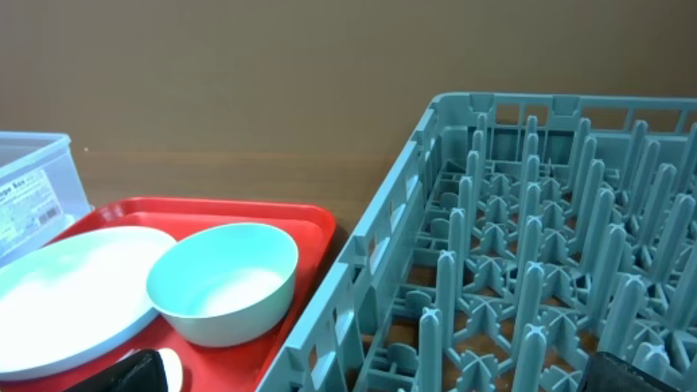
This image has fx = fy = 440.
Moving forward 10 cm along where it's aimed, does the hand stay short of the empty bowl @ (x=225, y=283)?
yes
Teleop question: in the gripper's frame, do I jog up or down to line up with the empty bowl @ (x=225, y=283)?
Move down.
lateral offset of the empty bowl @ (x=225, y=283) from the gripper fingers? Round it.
14 cm to the left, more or less.
